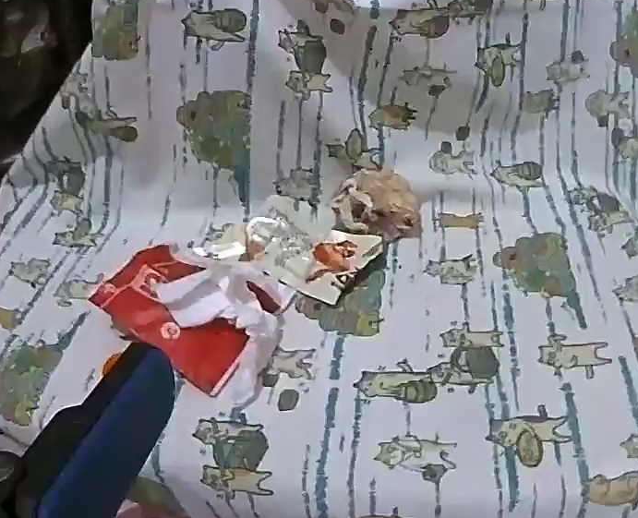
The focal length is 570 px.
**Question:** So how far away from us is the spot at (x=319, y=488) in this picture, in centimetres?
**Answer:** ~31.1 centimetres

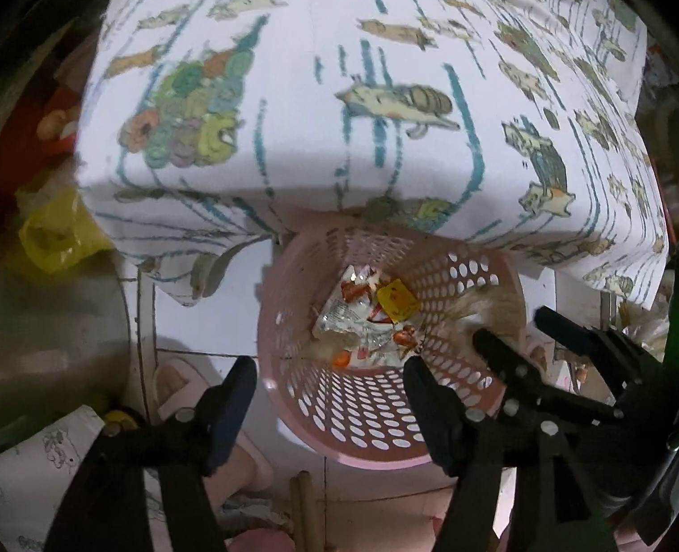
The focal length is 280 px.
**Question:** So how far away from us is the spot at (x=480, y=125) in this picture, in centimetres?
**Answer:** ~10.3 centimetres

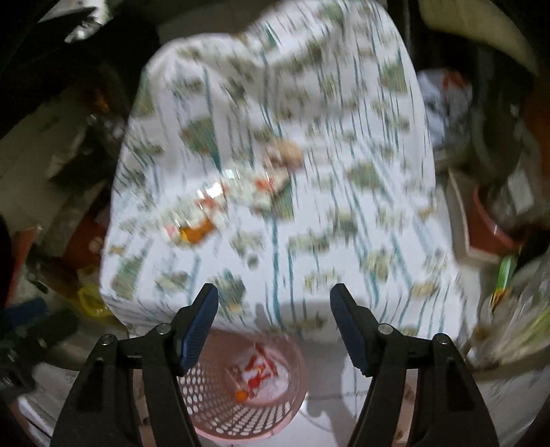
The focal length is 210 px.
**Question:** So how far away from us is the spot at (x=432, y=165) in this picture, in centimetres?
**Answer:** ~32.1 centimetres

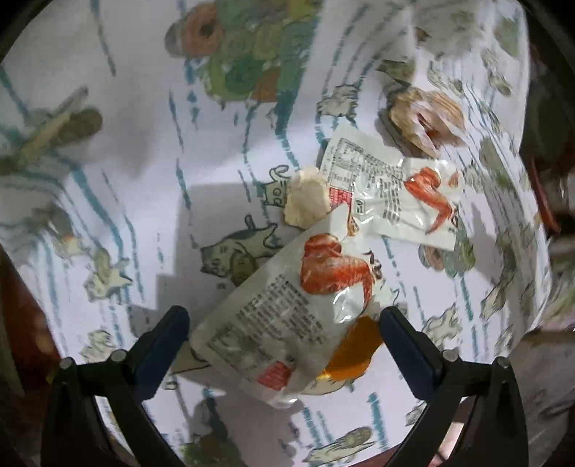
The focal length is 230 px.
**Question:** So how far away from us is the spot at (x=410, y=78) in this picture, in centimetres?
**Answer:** ~12.5 centimetres

